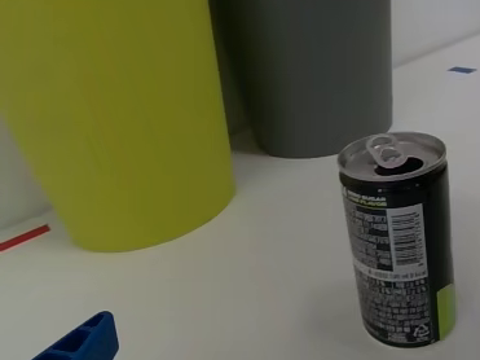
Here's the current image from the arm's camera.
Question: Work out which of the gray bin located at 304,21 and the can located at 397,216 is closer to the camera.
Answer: Pretty sure it's the can.

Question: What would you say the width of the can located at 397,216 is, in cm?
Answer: Close to 4.7 centimetres.

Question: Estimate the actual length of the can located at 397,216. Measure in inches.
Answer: I'd say 4.3 inches.

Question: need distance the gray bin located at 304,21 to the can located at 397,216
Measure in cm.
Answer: It comes to 27.1 centimetres.

